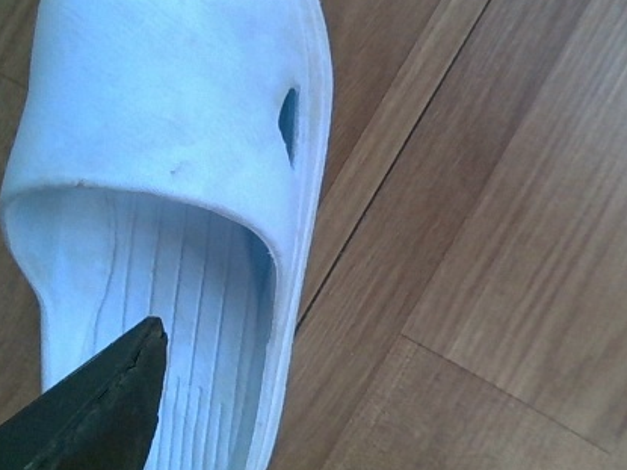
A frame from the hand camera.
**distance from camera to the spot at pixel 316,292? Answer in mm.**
About 231 millimeters

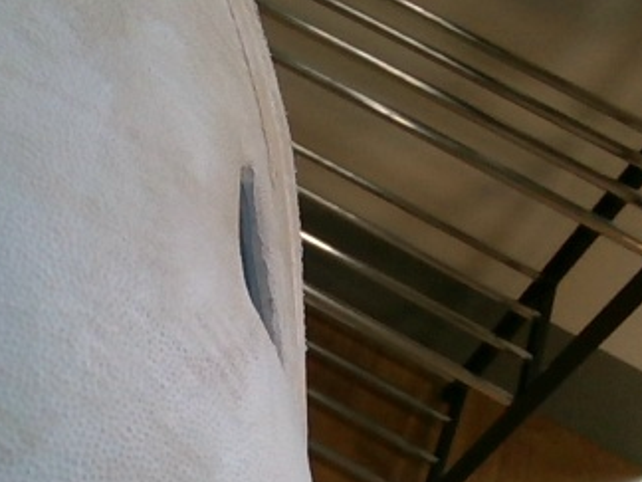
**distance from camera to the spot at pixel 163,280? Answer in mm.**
About 69 millimeters

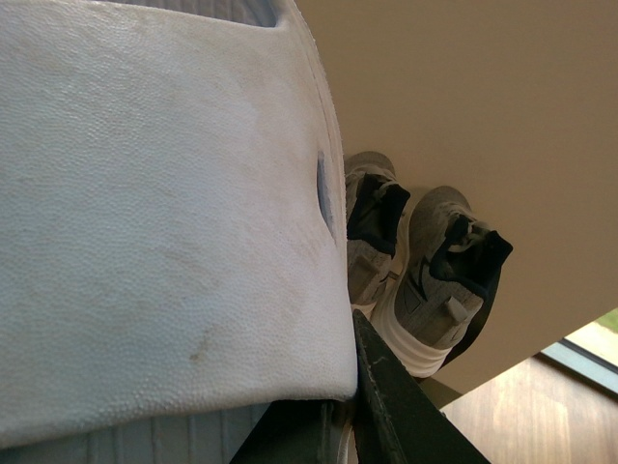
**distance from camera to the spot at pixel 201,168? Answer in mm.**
About 61 millimeters

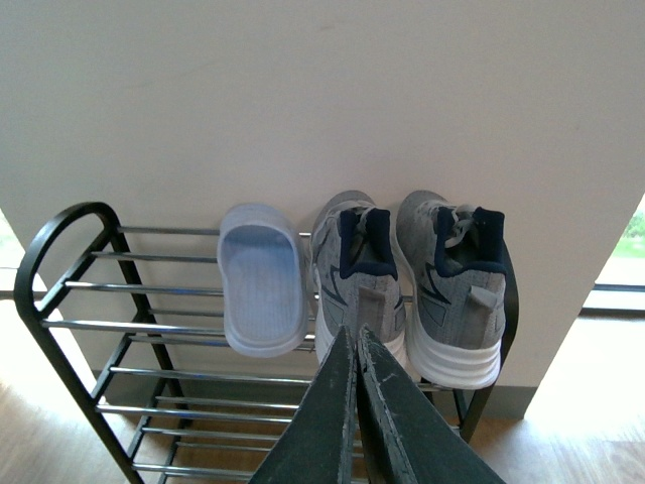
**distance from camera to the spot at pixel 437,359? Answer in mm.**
About 322 millimeters

